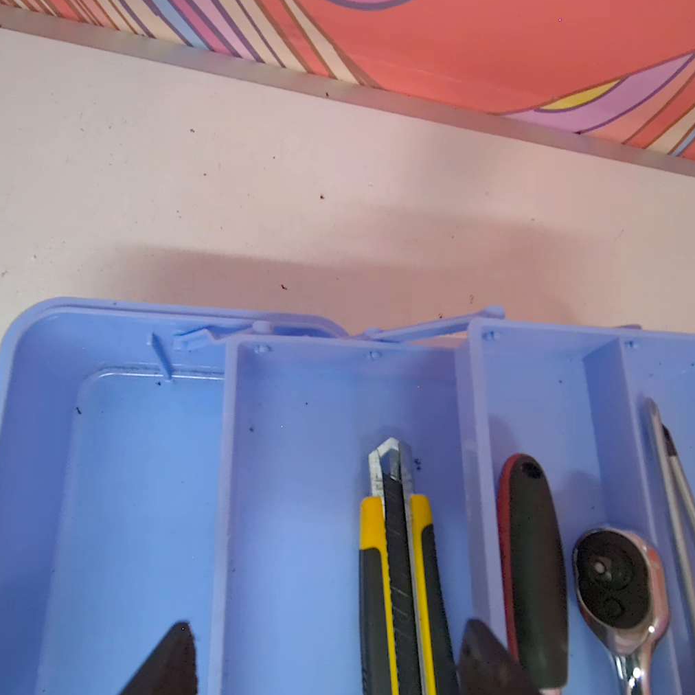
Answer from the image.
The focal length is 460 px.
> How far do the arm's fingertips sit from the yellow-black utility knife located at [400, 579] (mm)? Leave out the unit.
91
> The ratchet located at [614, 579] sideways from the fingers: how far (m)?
0.096 right
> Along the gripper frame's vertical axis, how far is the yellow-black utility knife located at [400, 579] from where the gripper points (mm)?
55 down
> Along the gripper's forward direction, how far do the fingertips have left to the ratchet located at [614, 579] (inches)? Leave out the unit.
1.7
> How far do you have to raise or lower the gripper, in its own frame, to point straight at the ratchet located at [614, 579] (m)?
0.031 down
